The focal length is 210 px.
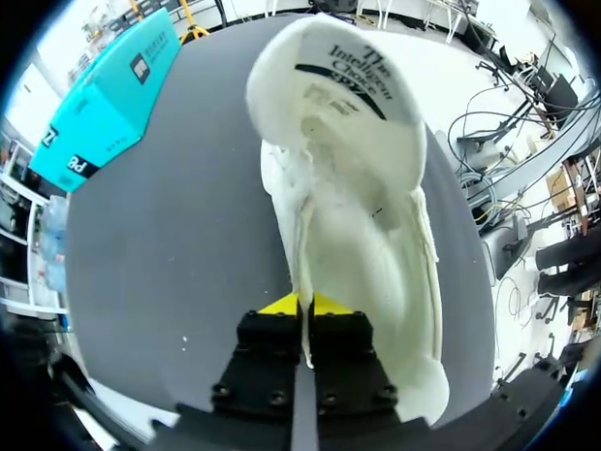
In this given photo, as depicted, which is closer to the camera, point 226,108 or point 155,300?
point 155,300

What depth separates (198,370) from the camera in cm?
15.5

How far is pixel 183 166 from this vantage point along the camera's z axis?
8.38 inches

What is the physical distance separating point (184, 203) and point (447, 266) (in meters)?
0.291

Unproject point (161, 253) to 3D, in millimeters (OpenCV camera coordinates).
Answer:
(-155, 32, 188)

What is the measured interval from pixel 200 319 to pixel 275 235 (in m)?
0.116

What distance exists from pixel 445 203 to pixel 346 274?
5.61 inches

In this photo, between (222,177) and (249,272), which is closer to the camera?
(249,272)

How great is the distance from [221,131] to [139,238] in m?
0.169

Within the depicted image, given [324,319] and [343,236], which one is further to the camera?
[343,236]

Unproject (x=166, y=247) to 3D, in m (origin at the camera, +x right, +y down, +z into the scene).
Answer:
(-0.148, 0.025, 0.189)

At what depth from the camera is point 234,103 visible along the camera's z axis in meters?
0.235

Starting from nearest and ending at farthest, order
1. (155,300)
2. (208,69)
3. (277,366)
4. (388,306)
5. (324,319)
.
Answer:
(277,366) → (324,319) → (388,306) → (155,300) → (208,69)

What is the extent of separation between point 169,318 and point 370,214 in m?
0.229

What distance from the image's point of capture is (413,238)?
0.491ft

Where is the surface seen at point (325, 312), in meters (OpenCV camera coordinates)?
(0.011, 0.041, 0.089)

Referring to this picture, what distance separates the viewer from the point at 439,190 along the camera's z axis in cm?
19.0

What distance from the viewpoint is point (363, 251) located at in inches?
6.45

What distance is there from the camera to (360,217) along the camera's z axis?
16.7cm

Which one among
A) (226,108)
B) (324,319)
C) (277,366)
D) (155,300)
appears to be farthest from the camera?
(226,108)

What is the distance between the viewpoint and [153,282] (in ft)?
0.590

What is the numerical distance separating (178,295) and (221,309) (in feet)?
0.170

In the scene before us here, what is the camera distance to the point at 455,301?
0.526 feet
